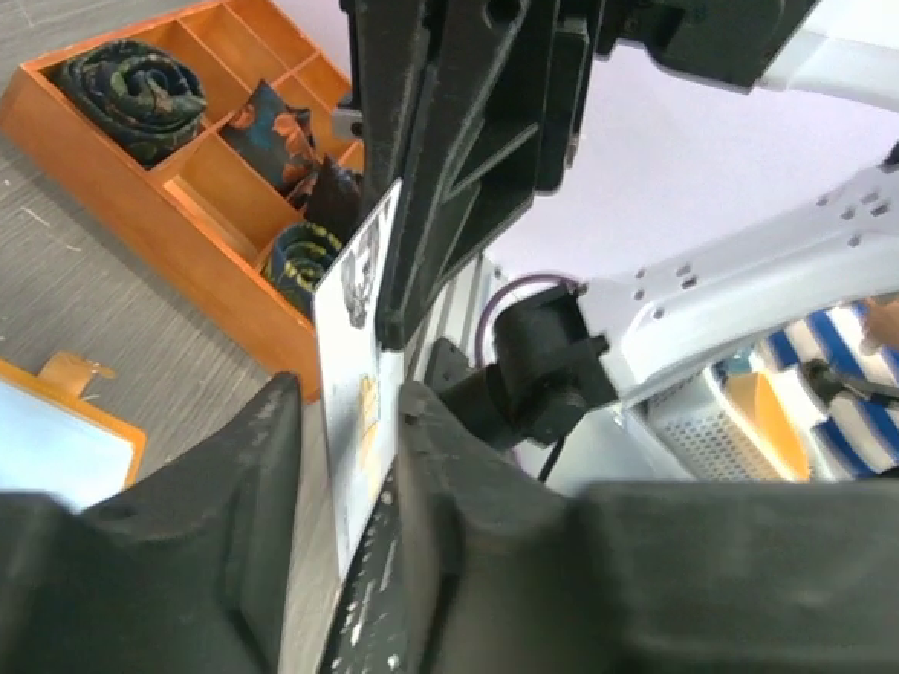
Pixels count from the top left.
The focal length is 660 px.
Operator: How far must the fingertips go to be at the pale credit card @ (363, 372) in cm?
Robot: approx. 0.6 cm
